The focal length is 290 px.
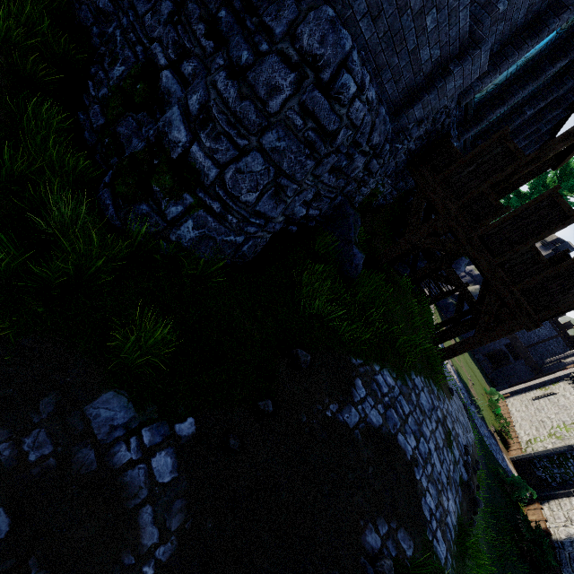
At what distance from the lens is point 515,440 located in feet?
85.7

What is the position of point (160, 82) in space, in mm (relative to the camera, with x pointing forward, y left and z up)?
(4992, 2192, 3565)

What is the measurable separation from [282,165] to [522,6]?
26.4ft

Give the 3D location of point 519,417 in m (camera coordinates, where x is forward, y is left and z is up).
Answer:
(29.38, -23.82, -13.36)

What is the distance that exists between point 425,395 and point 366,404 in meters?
2.50

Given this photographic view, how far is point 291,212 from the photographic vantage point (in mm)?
5297

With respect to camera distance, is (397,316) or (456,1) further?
(397,316)

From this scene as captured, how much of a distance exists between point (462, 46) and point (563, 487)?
105ft

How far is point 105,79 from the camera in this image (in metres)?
5.67

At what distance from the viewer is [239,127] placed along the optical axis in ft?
13.3

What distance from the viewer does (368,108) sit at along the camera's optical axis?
484 centimetres

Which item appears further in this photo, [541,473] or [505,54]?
[541,473]

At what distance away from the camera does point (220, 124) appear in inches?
160

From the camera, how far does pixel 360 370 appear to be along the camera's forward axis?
18.5ft

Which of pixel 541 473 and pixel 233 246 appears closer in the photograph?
pixel 233 246

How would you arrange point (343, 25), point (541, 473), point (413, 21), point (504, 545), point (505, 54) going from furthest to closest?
point (541, 473) > point (504, 545) > point (505, 54) > point (413, 21) > point (343, 25)

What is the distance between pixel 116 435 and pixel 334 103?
5037mm

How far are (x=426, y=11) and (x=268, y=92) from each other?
3224mm

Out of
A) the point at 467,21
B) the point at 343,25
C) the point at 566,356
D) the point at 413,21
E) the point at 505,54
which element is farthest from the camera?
the point at 566,356

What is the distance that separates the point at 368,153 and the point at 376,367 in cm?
465

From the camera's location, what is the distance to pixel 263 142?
4.07 m

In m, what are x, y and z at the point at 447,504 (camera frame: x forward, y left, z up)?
(5.54, -3.09, -4.20)

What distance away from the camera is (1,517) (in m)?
2.45
